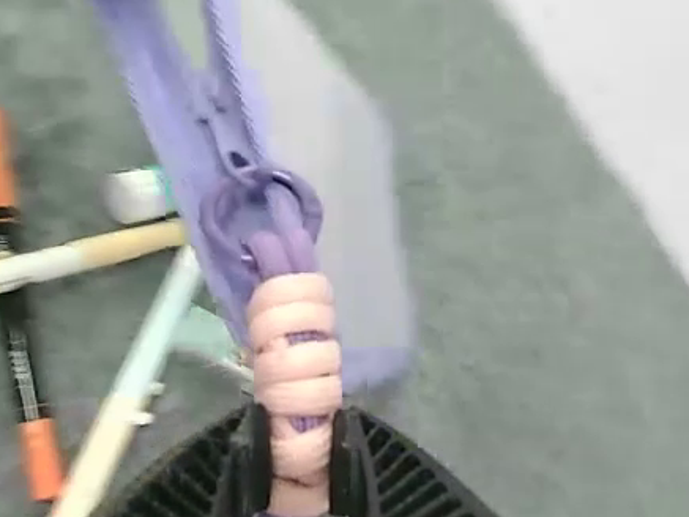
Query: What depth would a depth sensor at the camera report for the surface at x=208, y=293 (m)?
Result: Around 0.285 metres.
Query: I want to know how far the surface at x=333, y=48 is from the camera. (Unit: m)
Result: Somewhere near 0.379 metres.
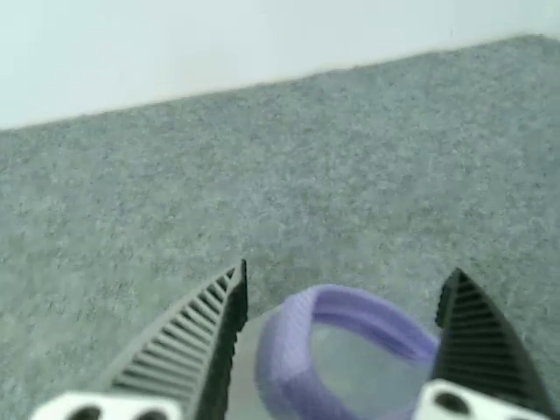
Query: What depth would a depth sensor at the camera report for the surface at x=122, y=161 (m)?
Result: Around 0.397 metres.
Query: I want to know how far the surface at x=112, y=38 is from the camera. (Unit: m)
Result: Somewhere near 0.384 metres.
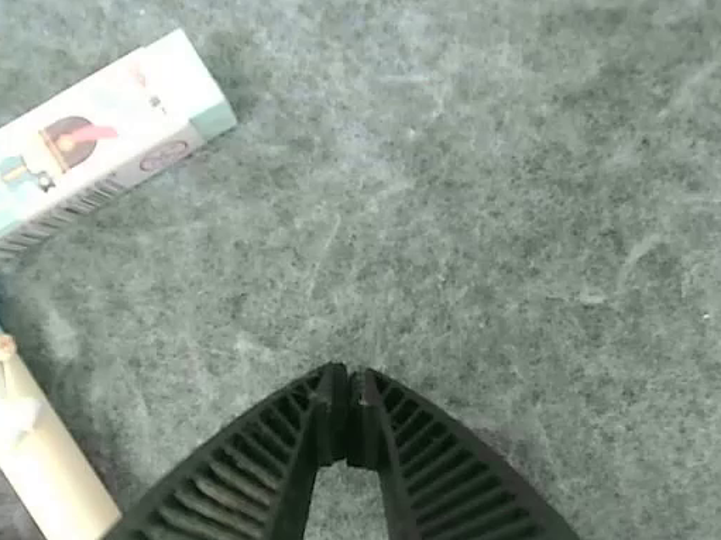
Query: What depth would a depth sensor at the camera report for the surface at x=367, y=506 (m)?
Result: Around 0.119 metres.
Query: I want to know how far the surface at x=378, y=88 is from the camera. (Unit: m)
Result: Somewhere near 0.127 metres.
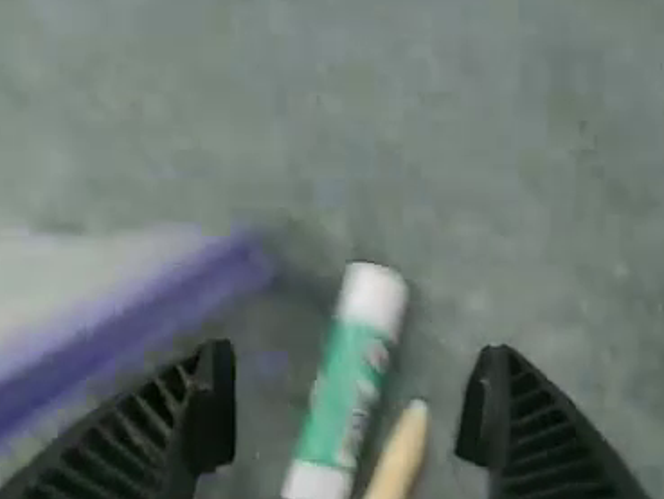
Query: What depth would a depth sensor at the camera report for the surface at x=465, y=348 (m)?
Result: Around 0.268 metres.
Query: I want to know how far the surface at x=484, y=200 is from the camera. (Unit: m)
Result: Somewhere near 0.289 metres.
